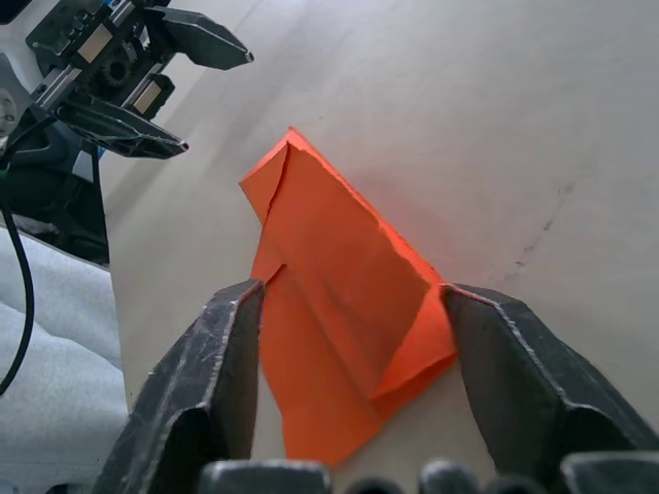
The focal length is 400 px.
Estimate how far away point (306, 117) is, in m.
0.20
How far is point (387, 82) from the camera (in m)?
0.17
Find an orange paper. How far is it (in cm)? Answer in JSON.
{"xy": [357, 339], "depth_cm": 10.6}
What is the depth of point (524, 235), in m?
0.11
